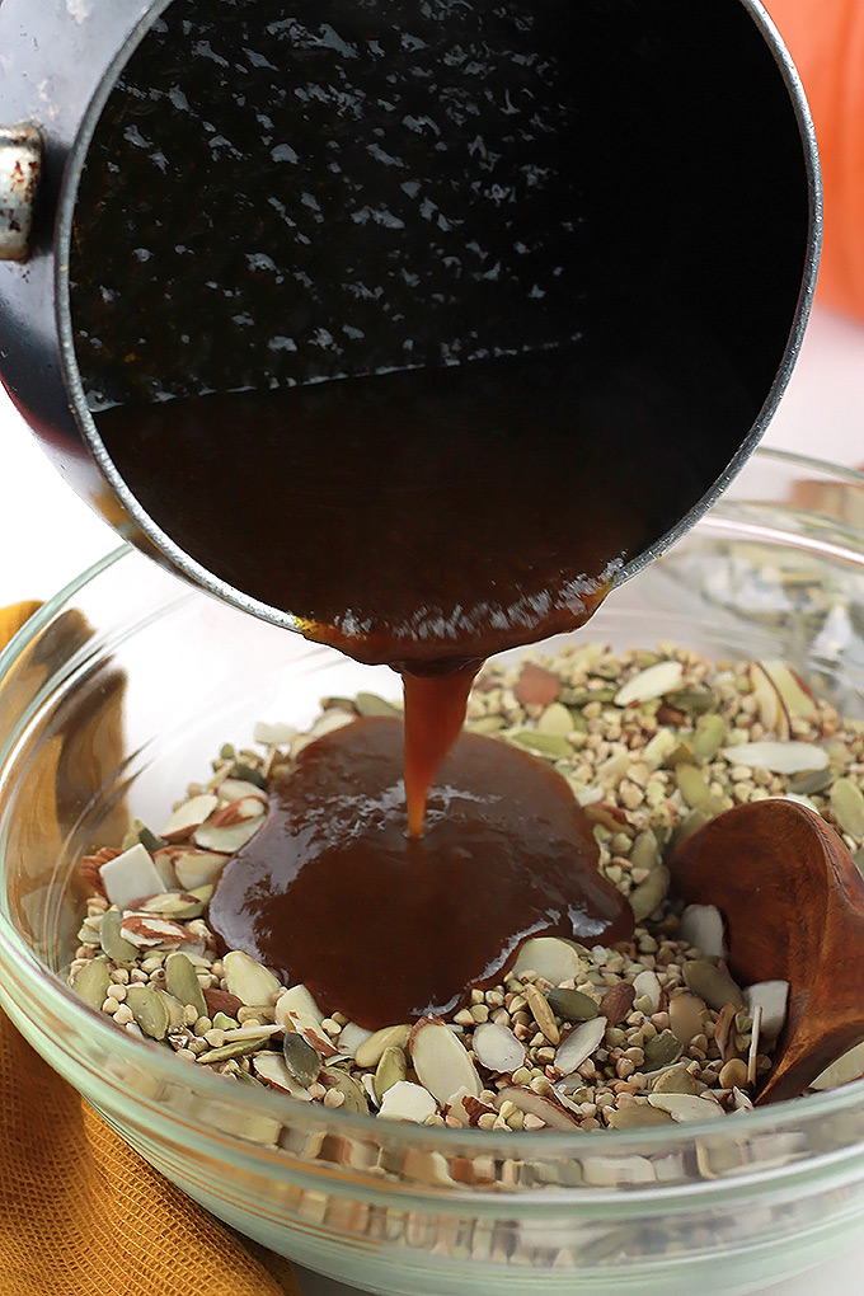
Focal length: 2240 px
| the sliced almond @ 778,756 depth estimate | 17.4 in. |
| range to point 66,61 | 11.9 in. |
| larger camera distance point 32,41 or point 418,431 | Point 418,431. |
